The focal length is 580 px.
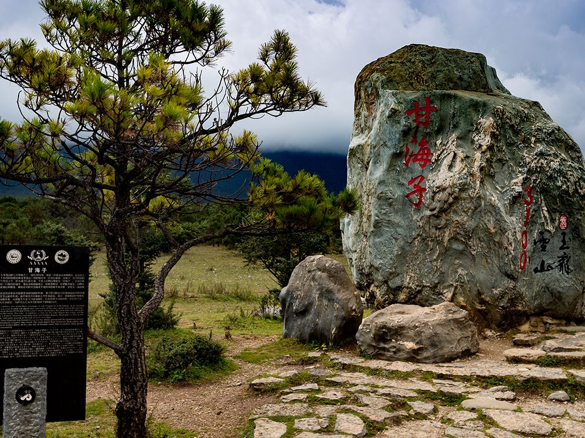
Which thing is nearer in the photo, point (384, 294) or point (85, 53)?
point (85, 53)

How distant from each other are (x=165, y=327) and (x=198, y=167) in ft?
29.9

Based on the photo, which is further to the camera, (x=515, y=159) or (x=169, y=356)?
(x=515, y=159)

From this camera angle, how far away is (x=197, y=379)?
1022 centimetres

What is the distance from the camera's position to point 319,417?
8.05 m

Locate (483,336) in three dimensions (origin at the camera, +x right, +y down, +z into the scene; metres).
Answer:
(4.09, 2.51, 12.30)

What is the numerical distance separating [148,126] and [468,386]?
6661 millimetres

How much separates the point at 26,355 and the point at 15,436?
773 mm

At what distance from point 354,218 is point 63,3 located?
31.6 feet

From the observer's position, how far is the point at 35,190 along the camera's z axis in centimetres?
644

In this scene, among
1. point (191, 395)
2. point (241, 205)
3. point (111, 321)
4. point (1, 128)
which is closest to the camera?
point (1, 128)

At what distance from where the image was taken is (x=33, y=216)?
5783 centimetres

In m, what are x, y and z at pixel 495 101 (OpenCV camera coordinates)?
(4.68, -2.72, 13.29)

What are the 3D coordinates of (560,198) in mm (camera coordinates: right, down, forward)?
(5951, -455, 12735)

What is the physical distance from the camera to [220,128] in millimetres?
6608

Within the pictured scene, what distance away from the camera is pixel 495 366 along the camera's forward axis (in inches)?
397

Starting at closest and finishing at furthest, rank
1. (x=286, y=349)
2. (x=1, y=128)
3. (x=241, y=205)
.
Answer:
(x=1, y=128) < (x=241, y=205) < (x=286, y=349)

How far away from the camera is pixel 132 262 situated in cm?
692

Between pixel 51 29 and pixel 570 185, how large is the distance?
10.9 meters

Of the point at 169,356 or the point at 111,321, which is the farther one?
the point at 111,321

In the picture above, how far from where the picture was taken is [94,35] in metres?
6.74

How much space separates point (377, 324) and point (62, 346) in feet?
21.4

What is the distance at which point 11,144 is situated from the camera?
6.13 meters
